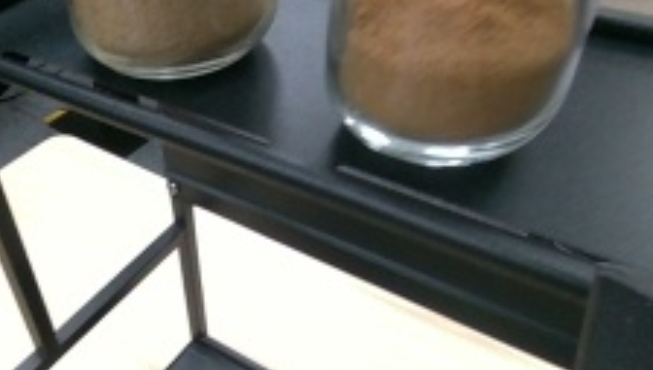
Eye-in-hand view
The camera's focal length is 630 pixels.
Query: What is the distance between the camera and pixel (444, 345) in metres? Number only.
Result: 0.499
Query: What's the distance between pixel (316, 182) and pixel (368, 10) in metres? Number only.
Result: 0.041
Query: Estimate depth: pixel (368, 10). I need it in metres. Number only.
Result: 0.152
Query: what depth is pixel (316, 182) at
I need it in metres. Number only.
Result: 0.155
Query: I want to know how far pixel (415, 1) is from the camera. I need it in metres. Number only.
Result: 0.146
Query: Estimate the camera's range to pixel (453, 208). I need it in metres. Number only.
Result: 0.157
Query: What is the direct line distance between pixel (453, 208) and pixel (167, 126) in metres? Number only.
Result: 0.076
